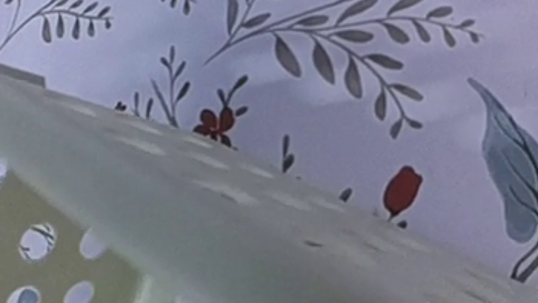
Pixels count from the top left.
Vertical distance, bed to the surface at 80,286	23 millimetres.
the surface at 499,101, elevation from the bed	0 millimetres.
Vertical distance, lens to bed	104 millimetres.
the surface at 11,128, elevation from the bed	83 millimetres.
